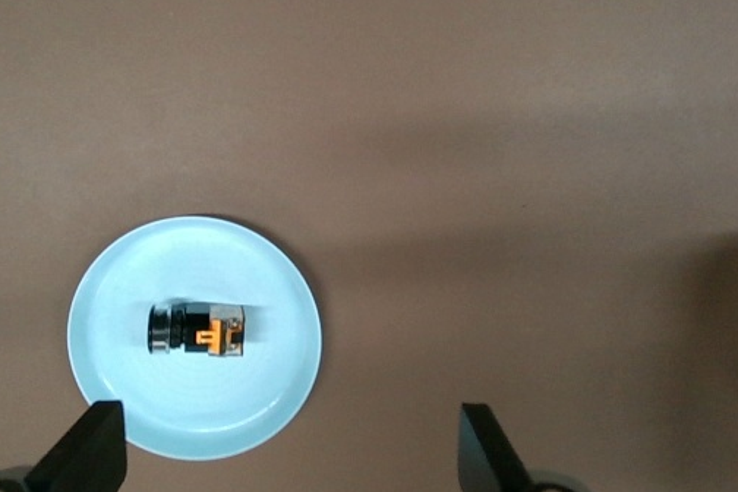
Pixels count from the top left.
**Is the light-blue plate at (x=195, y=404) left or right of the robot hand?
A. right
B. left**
B

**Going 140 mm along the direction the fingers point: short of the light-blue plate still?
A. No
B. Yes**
B

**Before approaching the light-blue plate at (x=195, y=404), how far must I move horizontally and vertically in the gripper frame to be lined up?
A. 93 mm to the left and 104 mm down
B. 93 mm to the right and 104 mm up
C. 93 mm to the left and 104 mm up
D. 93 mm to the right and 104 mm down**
A

